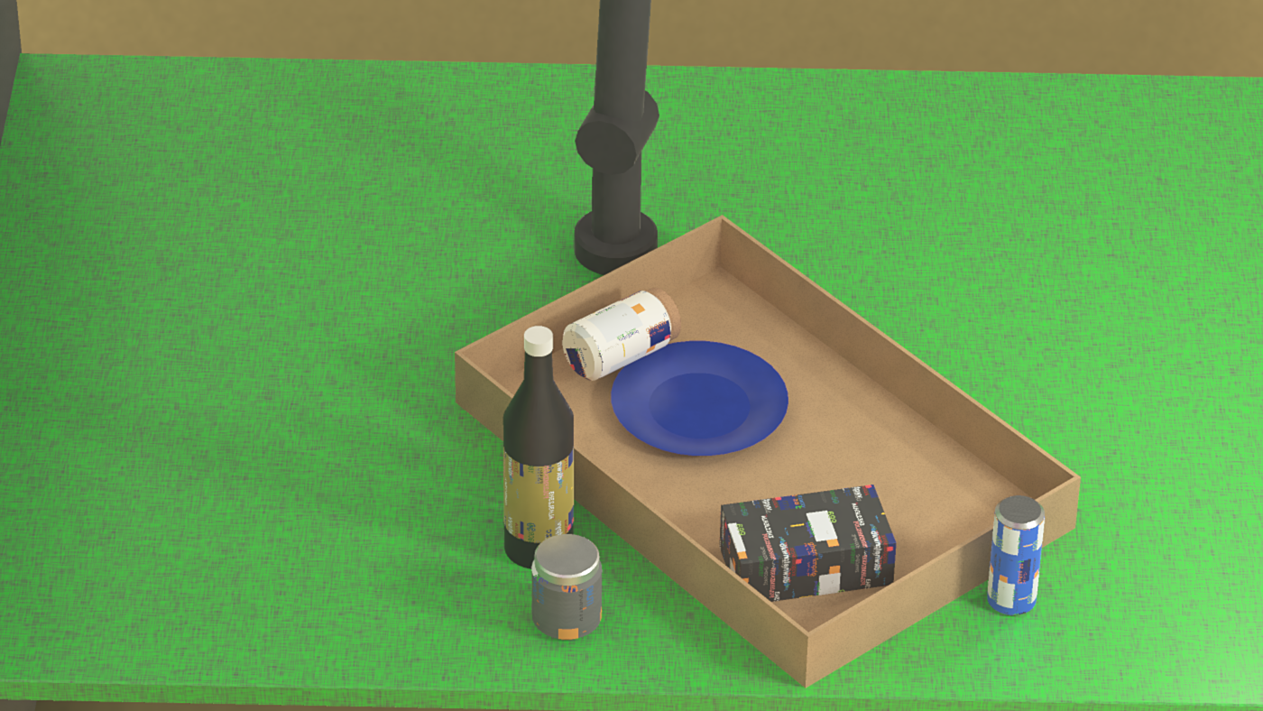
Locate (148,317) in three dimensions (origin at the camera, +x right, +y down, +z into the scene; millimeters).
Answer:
(-564, -45, 4976)

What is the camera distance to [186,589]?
462.0 centimetres

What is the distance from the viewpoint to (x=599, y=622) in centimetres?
457.8

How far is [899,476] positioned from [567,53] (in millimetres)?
2126

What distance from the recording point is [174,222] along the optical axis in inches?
201.33

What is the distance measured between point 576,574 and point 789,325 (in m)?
0.590

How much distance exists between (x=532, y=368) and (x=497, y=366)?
14.89 inches

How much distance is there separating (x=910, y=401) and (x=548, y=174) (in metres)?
0.603

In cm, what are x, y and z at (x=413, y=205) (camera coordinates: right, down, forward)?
(-26.3, -18.1, 514.5)

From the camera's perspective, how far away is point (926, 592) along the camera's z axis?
457.7cm

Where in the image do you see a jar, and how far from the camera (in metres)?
(621,333), 4.840 metres

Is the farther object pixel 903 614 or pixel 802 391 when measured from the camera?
pixel 802 391

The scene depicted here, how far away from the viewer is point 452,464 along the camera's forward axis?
4783mm

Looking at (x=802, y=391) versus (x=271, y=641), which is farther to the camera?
(x=802, y=391)

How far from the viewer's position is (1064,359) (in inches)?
194.40

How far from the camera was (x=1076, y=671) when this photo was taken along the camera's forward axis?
454.0cm

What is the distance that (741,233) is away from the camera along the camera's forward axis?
4992 mm
